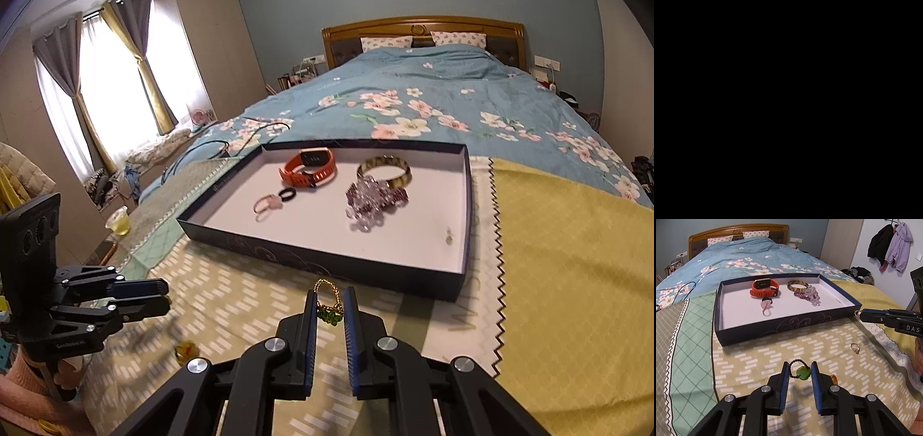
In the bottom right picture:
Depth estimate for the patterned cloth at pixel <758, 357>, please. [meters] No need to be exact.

Around 0.16 m.

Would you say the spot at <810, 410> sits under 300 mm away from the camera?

Yep.

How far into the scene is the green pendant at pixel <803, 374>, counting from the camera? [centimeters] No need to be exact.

I'd estimate 12 cm.

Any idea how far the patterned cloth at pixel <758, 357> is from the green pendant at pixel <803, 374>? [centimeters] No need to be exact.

That's roughly 7 cm.

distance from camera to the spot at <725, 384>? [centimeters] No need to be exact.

Looks like 12 cm.

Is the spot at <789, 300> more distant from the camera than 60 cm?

Nope.

